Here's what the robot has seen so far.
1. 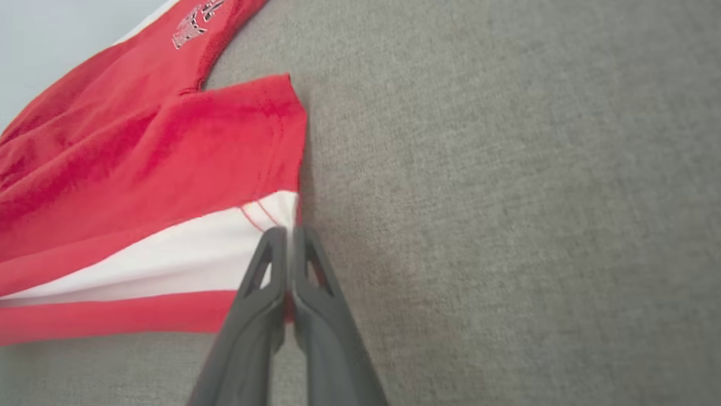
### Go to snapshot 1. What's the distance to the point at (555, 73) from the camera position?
around 15.7 centimetres

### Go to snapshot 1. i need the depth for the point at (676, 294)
around 11.2 centimetres

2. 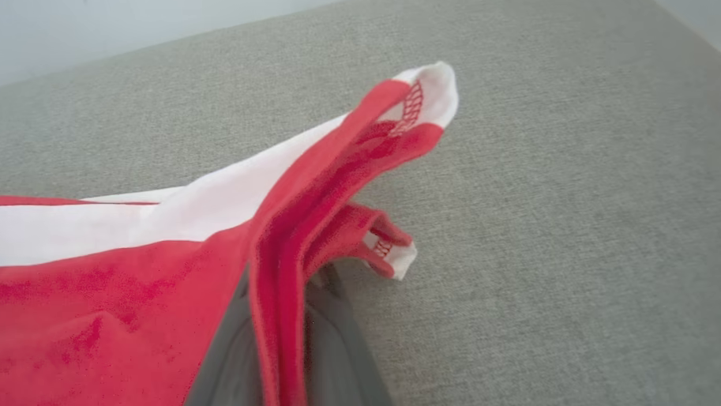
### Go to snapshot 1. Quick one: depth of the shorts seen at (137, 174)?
around 22.3 centimetres

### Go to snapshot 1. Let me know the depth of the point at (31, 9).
around 53.1 centimetres

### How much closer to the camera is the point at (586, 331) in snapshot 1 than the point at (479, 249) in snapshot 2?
5.1 centimetres

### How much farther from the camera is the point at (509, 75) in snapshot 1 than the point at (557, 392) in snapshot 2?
2.9 centimetres

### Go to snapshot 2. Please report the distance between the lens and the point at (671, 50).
around 24.4 centimetres

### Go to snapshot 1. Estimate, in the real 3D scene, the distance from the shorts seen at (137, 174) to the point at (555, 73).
around 22.2 centimetres

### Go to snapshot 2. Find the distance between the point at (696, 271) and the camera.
around 16.1 centimetres

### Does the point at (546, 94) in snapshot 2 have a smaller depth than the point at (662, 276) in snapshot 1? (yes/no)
no

